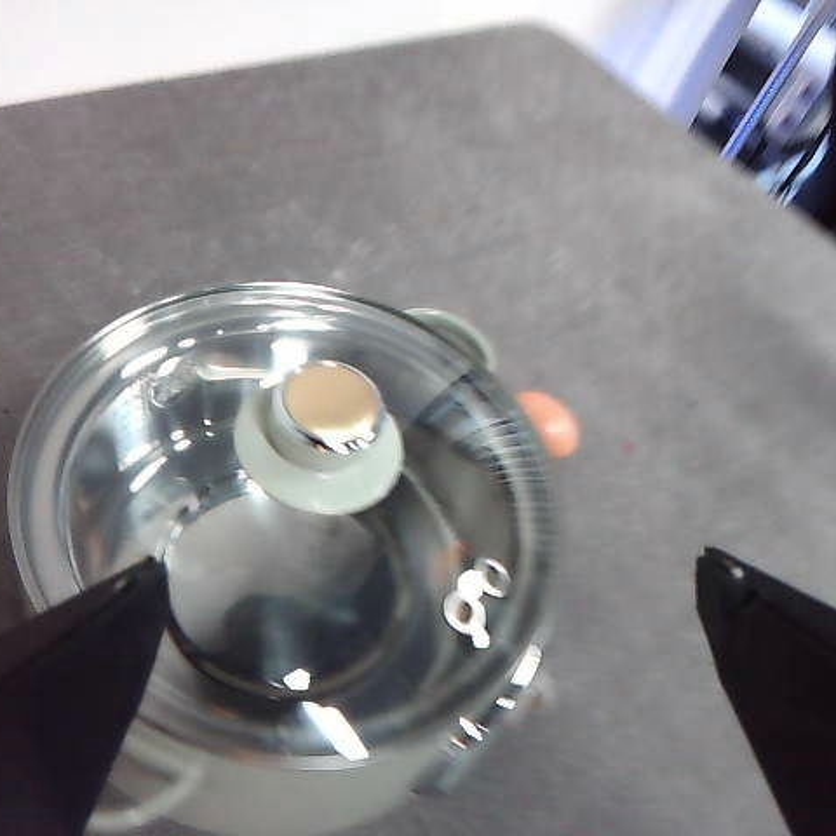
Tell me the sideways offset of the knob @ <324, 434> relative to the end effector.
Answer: left by 4.2 cm
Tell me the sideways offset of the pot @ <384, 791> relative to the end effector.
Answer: left by 1.8 cm
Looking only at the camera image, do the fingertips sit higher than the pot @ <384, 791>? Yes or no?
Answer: yes
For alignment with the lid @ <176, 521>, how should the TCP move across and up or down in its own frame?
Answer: left by 14.3 cm, down by 13.7 cm
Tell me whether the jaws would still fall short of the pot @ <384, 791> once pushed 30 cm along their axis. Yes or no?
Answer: no
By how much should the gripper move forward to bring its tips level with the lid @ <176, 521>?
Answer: 27.9 cm
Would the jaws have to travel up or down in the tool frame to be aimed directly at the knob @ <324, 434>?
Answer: down
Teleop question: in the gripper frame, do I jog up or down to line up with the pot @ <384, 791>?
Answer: down
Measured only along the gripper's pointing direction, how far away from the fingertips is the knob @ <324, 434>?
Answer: 16.7 cm
